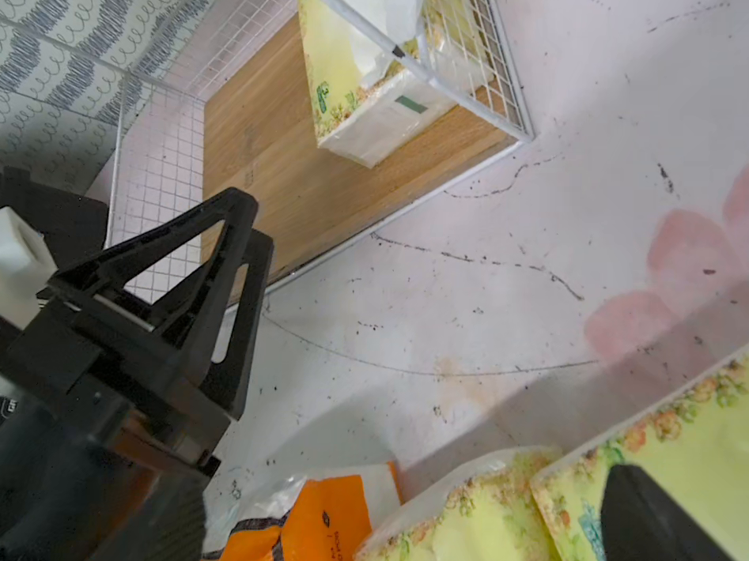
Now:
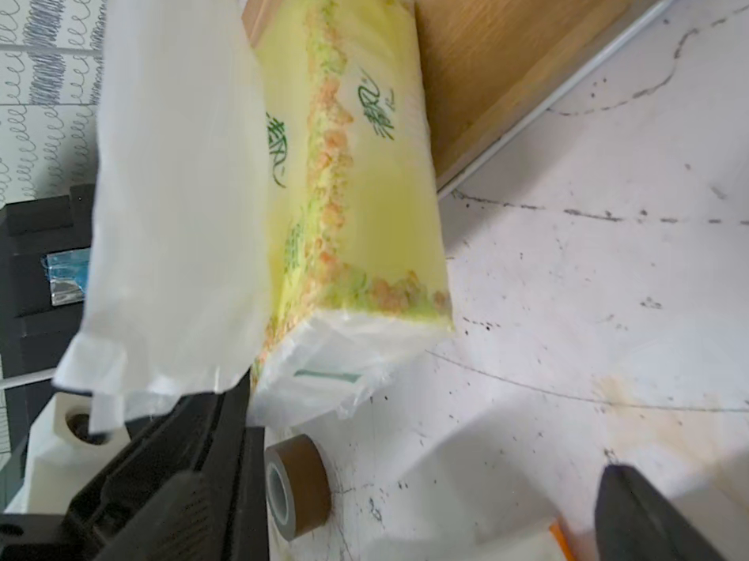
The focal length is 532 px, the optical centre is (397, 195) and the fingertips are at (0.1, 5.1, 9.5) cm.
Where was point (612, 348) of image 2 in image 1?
[451, 339]
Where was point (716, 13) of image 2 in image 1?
[536, 159]
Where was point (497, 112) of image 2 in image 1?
[414, 185]
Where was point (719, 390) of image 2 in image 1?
[503, 361]
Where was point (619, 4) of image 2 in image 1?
[493, 140]
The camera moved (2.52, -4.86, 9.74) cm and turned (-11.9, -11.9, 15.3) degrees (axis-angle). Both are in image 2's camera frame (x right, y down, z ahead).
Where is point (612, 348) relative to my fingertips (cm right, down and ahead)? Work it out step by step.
Same point in image 1: (451, 339)
Lens distortion: small
With the camera's turn undone = (451, 339) rotated by (11.9, 11.9, -15.3) degrees = (585, 196)
Shift in y = 196 - 348 = -152 px
Pixels from centre = 196 - 195 = 1 px
Depth = (focal length · move down - pixels from centre · move ahead) / shift = (532 · (-4.86) - 1 · 9.74) / (-152) = (-2585.52 - 9.74) / (-152) = -2595.26 / (-152) = 17.1 cm
Right of the camera ≈ 6.9 cm
Down from the camera ≈ 4.6 cm
Offset = (right, down, depth) - fingertips = (6.9, 4.6, 17.1) - (0.1, 5.1, 9.5) = (6.8, -0.5, 7.6) cm
Between the fingers? no
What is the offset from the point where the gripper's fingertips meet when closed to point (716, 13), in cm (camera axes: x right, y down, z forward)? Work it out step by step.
Same point in image 1: (536, 159)
Lens distortion: small
With the camera's turn undone = (536, 159) rotated by (11.9, 11.9, -15.3) degrees = (639, -19)
Shift in x = 639 - 716 = -77 px
Pixels from centre = 639 - 397 = 242 px
Depth = (focal length · move right - pixels from centre · move ahead) / shift = (532 · 2.52 - 242 · 9.74) / (-77) = (1340.64 - 2357.08) / (-77) = -1016.44 / (-77) = 13.2 cm
Right of the camera ≈ 7.9 cm
Down from the camera ≈ -4.2 cm
Offset = (right, down, depth) - fingertips = (7.9, -4.2, 13.2) - (0.1, 5.1, 9.5) = (7.8, -9.3, 3.7) cm
Between the fingers? no
